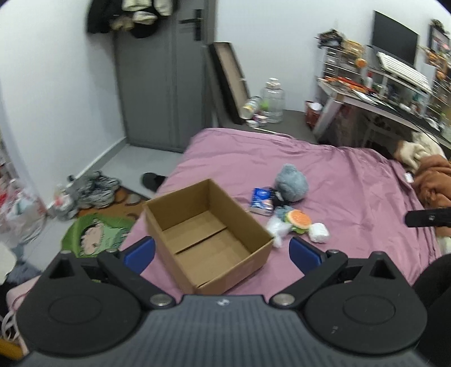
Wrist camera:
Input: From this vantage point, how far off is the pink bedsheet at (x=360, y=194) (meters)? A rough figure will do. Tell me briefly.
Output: I'd say 0.53 meters.
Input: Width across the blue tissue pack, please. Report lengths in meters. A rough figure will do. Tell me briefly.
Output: Around 0.05 meters across.
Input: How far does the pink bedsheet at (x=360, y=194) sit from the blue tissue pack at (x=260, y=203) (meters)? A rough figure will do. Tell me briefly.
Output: Around 0.32 meters, point to point.
